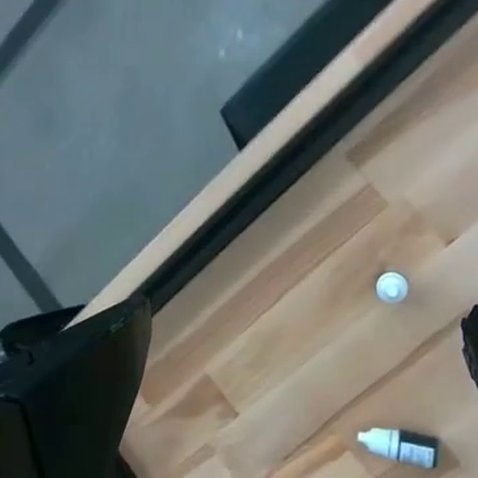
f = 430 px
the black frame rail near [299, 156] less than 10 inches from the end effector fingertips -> Yes
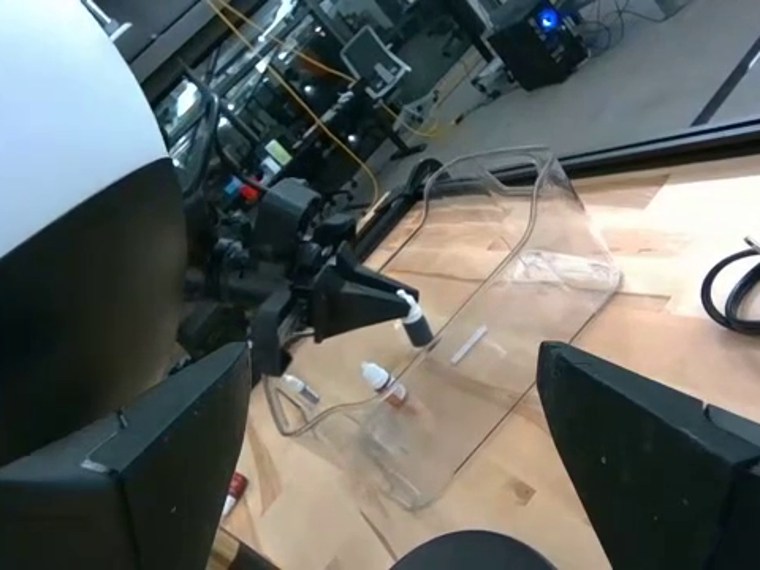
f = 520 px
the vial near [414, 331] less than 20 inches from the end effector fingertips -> Yes
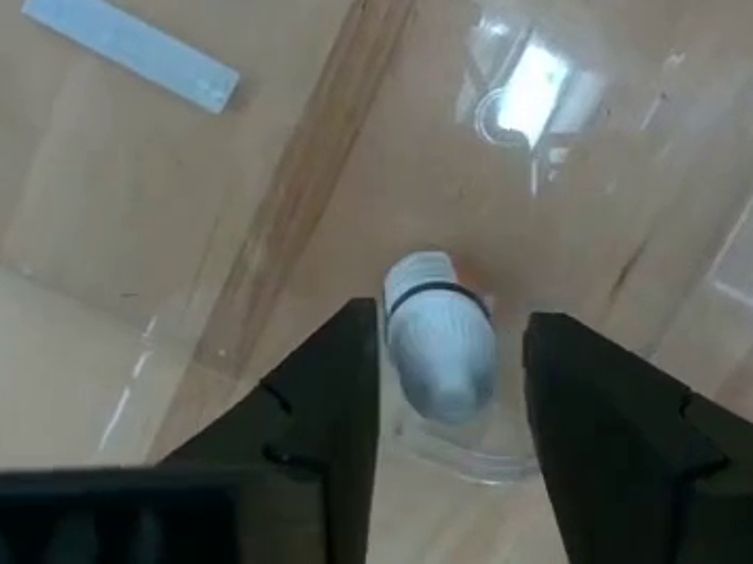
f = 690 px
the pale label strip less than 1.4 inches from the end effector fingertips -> No
